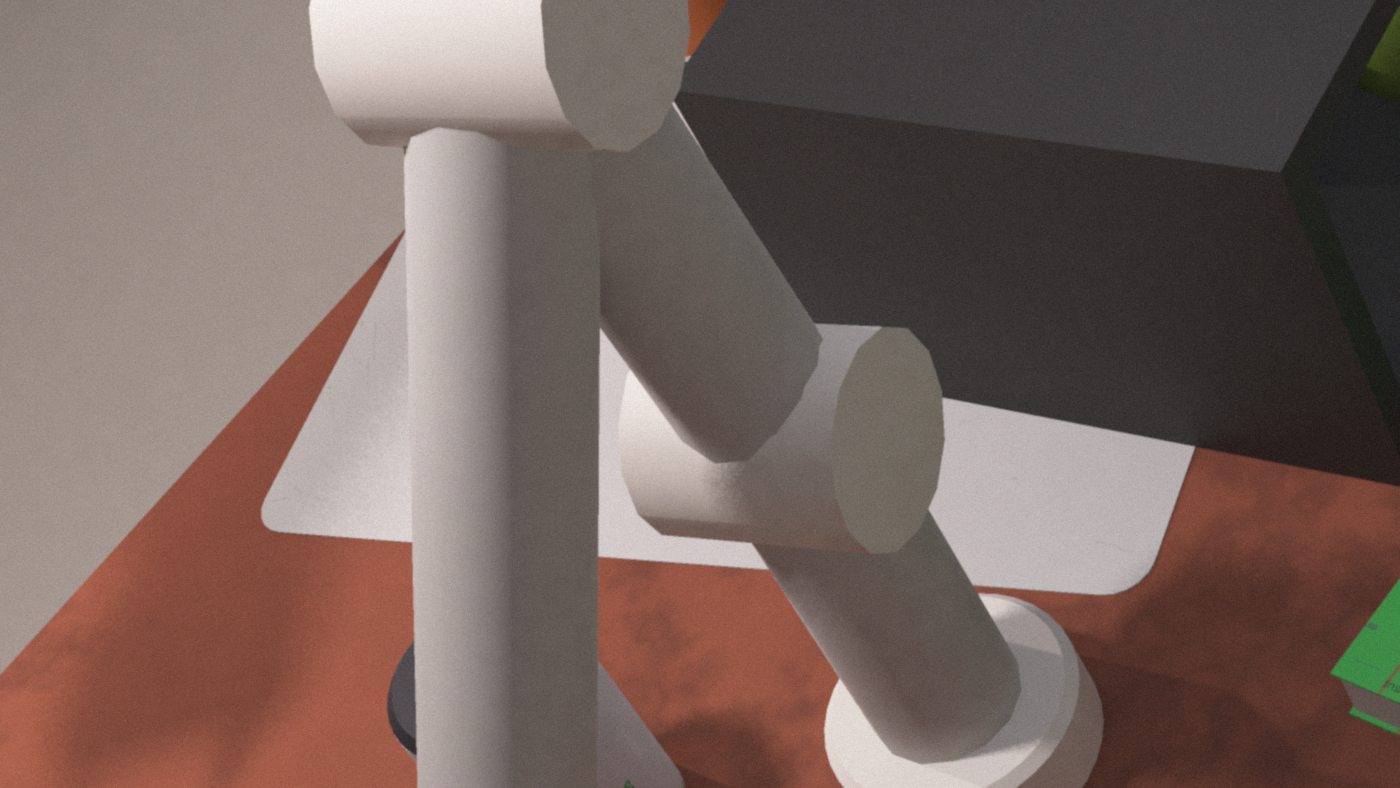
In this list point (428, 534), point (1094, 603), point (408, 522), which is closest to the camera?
point (428, 534)

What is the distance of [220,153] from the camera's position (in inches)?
116.97

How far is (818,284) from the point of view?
132.4 cm

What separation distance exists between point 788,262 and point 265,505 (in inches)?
11.31

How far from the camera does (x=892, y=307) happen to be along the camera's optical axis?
130.9 cm

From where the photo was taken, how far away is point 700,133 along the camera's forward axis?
127.6 centimetres

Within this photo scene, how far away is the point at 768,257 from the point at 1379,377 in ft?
0.871

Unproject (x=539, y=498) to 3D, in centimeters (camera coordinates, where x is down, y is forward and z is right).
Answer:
(3.1, 99.8, -4.7)

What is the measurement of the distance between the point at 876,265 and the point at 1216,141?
19.6 centimetres

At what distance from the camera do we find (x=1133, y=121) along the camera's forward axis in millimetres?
1149

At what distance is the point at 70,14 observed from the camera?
3.211m

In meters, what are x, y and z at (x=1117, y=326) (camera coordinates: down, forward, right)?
(-0.025, 1.236, 0.153)

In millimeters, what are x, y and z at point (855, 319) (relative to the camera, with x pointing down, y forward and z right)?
(-29, 1332, 61)

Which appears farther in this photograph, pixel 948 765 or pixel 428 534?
pixel 948 765

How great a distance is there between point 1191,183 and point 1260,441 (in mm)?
149

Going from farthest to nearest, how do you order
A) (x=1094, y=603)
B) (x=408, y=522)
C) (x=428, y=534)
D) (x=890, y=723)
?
1. (x=408, y=522)
2. (x=1094, y=603)
3. (x=890, y=723)
4. (x=428, y=534)

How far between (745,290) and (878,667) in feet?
0.593

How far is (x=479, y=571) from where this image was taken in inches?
39.62

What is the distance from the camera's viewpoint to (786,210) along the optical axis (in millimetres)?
1290

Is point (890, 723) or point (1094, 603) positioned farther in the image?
point (1094, 603)

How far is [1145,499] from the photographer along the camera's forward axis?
4.169ft

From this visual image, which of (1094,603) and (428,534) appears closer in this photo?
(428,534)

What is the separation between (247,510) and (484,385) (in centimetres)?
51.8
